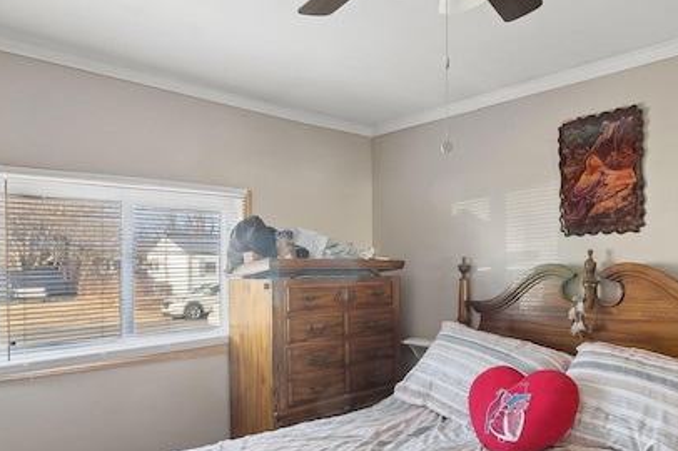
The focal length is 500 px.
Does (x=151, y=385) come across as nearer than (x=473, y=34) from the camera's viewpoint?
No

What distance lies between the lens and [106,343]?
261 centimetres

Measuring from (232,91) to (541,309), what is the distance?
6.93ft

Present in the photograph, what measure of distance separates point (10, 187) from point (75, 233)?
32 centimetres

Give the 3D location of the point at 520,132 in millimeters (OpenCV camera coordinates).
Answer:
(1030, -514, 2816)

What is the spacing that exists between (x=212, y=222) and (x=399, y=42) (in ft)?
4.74

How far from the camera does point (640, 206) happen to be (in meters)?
2.29

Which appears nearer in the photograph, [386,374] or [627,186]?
[627,186]

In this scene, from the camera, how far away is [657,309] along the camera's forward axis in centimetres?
211

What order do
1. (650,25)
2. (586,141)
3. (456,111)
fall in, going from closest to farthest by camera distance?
(650,25)
(586,141)
(456,111)

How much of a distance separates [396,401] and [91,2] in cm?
214

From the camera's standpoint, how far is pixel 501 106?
2915 mm

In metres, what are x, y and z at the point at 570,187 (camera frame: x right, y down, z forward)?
(1.21, -0.19, 2.54)

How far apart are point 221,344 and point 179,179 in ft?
3.12

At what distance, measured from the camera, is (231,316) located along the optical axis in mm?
2940

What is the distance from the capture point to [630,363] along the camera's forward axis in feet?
5.97

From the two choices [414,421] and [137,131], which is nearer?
[414,421]

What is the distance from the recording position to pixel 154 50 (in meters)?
2.53

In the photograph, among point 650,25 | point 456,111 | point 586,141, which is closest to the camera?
point 650,25

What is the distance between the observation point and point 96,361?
252cm

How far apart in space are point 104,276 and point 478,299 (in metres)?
2.04

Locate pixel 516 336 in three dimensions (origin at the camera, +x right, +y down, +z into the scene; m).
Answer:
(0.98, 0.61, 2.63)

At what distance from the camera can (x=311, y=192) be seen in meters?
3.39
